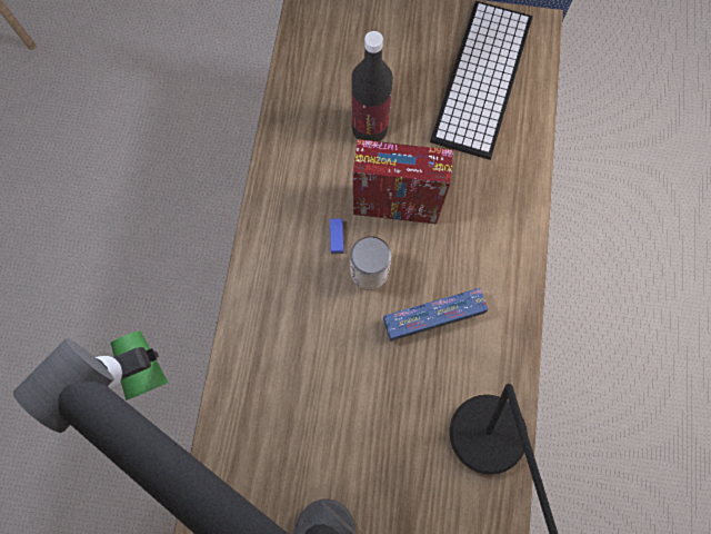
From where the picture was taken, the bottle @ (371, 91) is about 118.0 centimetres away.
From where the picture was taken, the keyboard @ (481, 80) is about 139.2 centimetres away.
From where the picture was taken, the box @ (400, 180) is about 113.6 centimetres away.
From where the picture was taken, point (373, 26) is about 144.6 centimetres away.
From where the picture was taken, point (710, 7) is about 223.2 centimetres away.
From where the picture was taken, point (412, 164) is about 113.0 centimetres away.
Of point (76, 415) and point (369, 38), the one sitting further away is point (369, 38).
